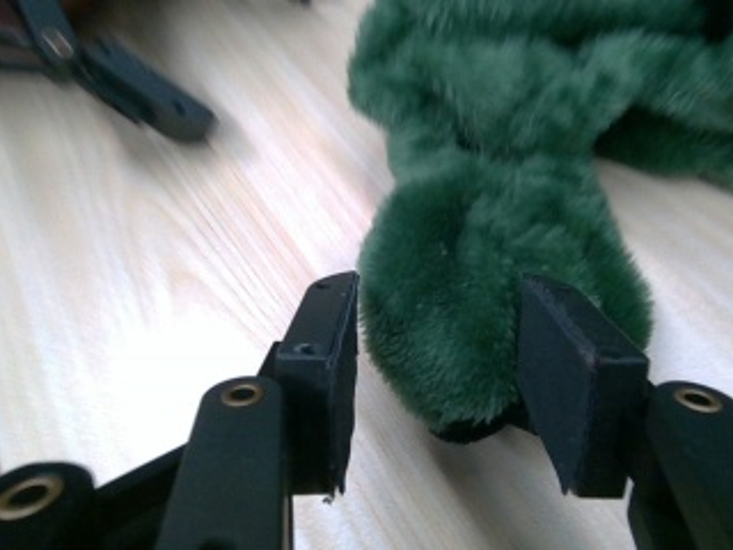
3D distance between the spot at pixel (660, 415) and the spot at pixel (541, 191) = 5.7 centimetres.
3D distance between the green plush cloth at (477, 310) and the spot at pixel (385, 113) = 7.1 centimetres.
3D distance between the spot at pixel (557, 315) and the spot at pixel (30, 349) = 16.3 centimetres.
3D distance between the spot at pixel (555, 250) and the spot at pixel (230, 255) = 10.5 centimetres.
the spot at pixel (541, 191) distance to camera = 10.6 centimetres.
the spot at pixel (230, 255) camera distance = 16.3 centimetres.
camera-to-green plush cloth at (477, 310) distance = 8.9 centimetres.
